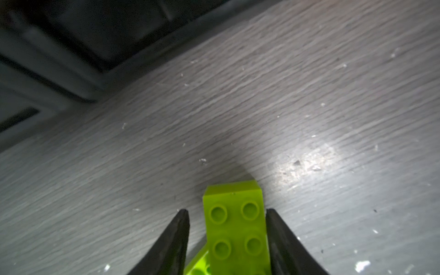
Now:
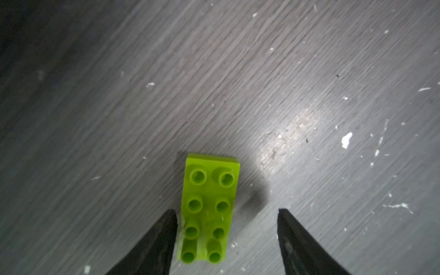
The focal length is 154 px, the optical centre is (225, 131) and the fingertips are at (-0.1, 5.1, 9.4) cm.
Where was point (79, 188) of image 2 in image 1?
[121, 212]
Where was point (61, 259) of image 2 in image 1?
[92, 253]
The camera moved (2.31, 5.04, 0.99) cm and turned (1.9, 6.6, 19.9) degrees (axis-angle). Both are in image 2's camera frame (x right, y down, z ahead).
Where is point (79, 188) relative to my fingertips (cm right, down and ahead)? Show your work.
Same point in image 1: (121, 212)
Lens distortion: small
Corrected for the turn = (121, 212) rotated by (-1.9, -6.6, -19.9) degrees = (130, 263)
Shift in y = 263 - 188 = 75 px
Pixels from centre = 263 - 131 = 132 px
Depth = (focal length × move down - pixels from centre × move ahead) / shift = (154 × 5.04 - 132 × 0.99) / 75 = (776.16 - 130.68) / 75 = 645.48 / 75 = 8.6 cm
Right of the camera ≈ -8.1 cm
Down from the camera ≈ 3.0 cm
From the fingertips = (right, down, depth) - fingertips = (-8.1, 3.0, 8.6) - (-0.1, 5.1, 9.4) = (-8.0, -2.1, -0.8) cm
Between the fingers? no
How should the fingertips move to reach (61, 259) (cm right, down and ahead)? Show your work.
Same point in image 1: (92, 253)
Lens distortion: small
Corrected for the turn = (92, 253) rotated by (-1.9, -6.6, -19.9) degrees = (113, 321)
Shift in y = 321 - 259 = 62 px
Pixels from centre = 321 - 131 = 190 px
Depth = (focal length × move down - pixels from centre × move ahead) / shift = (154 × 5.04 - 190 × 0.99) / 62 = (776.16 - 188.1) / 62 = 588.06 / 62 = 9.5 cm
Right of the camera ≈ -10.0 cm
Down from the camera ≈ 7.3 cm
From the fingertips = (right, down, depth) - fingertips = (-10.0, 7.3, 9.5) - (-0.1, 5.1, 9.4) = (-9.9, 2.2, 0.1) cm
Between the fingers? no
